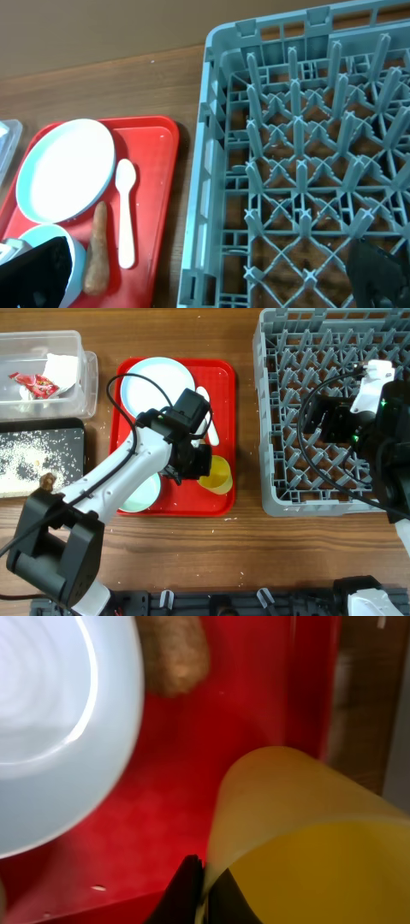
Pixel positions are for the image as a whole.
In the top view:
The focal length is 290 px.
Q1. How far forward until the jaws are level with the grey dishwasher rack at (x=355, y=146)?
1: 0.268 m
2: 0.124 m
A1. 1: 0.268 m

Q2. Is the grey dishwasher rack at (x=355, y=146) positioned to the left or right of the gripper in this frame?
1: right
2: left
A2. 1: right

